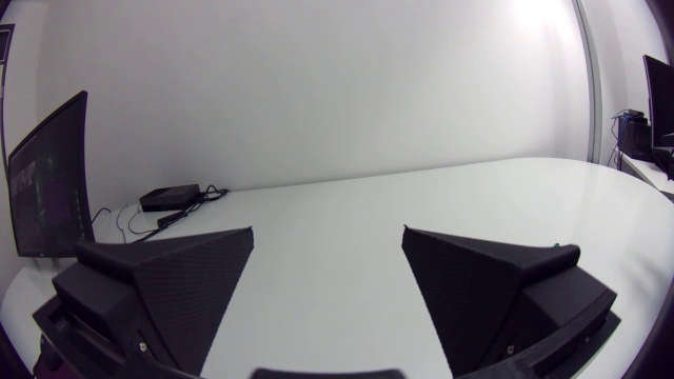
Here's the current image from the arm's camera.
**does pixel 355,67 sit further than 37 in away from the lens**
Nope

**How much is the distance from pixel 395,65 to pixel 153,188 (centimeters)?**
Approx. 107.5 cm

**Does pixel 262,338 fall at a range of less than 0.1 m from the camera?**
Nope

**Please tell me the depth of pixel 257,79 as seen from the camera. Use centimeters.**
Approx. 72.1 cm

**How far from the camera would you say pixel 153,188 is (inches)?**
Approx. 33.4 in

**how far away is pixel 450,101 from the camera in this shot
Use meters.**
Approx. 0.720 m

